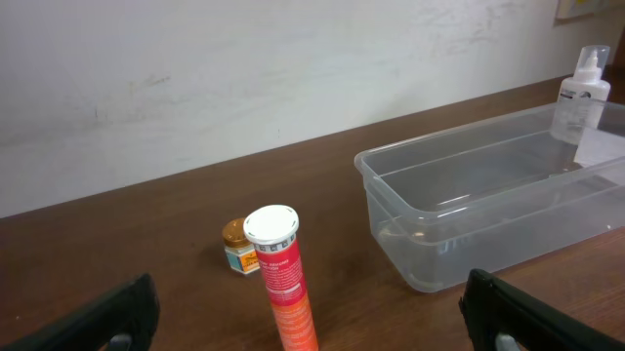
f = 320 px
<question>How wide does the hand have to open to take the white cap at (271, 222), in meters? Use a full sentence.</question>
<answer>The span of the white cap at (271, 222) from edge to edge is 0.031 m.</answer>
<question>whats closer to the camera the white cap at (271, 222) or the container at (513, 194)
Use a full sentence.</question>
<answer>Looking at the white cap at (271, 222) and the container at (513, 194), the camera sits closer to the white cap.</answer>
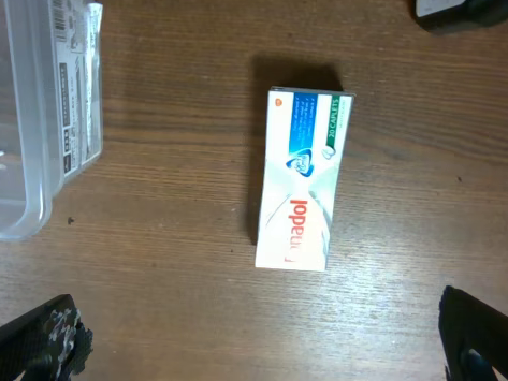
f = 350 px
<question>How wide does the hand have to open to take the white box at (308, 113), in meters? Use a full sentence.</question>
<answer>The span of the white box at (308, 113) from edge to edge is 0.046 m.</answer>
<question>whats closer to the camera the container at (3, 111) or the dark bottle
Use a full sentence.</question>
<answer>Looking at the container at (3, 111) and the dark bottle, the camera sits closer to the dark bottle.</answer>
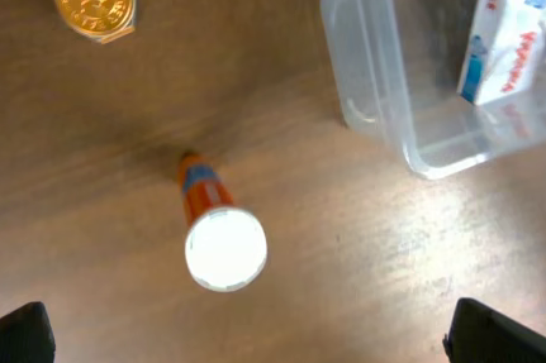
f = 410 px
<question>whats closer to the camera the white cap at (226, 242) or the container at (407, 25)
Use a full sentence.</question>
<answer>Looking at the white cap at (226, 242) and the container at (407, 25), the camera sits closer to the white cap.</answer>
